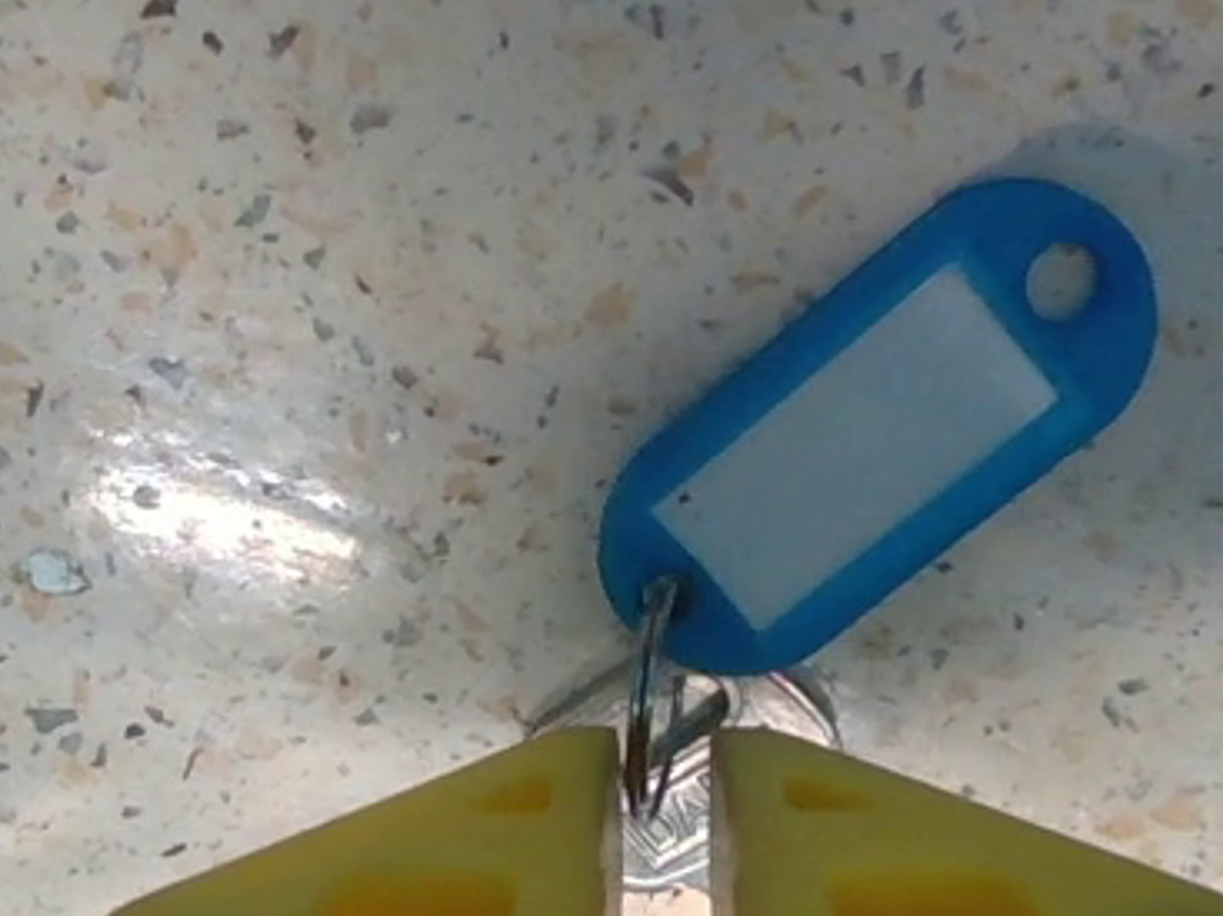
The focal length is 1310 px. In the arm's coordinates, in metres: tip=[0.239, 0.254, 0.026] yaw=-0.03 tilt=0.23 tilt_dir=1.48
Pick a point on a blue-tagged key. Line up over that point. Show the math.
Blue-tagged key: pixel (884, 424)
Spot straight below the gripper: (663, 697)
Error right in the image ≈ 0.017 m
Error up in the image ≈ 0.024 m
Image right, in the arm's axes = (cos(yaw), sin(yaw)) = (cos(-0.03), sin(-0.03)) = (1.000, -0.030)
Image up, in the arm's axes = (-sin(yaw), cos(yaw)) = (0.030, 1.000)
Move = error right × image right + error up × image up = 0.017 × (1.000, -0.030) + 0.024 × (0.030, 1.000) = (0.018, 0.023) m
Target = tip + move = (0.239, 0.254) + (0.018, 0.023) = (0.257, 0.277) m
Distance to move = √(0.018² + 0.023²) = 0.029 m
Lined up to begin with (within 0.02 m)? 0.029 ≥ 0.02, so no
